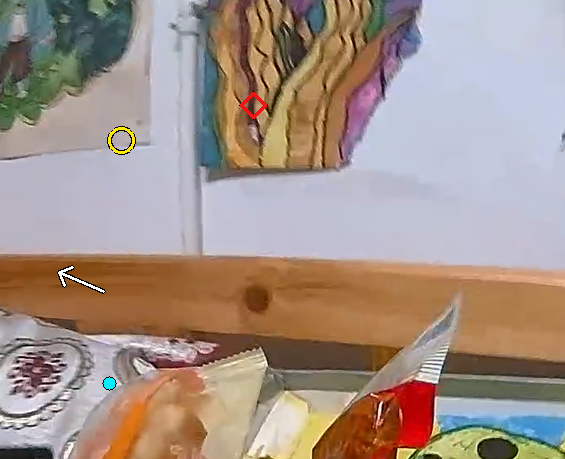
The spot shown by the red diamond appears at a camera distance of 503 mm.
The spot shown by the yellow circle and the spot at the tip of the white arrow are 132 mm apart.
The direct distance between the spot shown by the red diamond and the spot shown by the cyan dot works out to 246 mm.
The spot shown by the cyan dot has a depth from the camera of 381 mm.
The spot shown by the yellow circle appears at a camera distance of 559 mm.
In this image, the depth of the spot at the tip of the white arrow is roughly 516 mm.
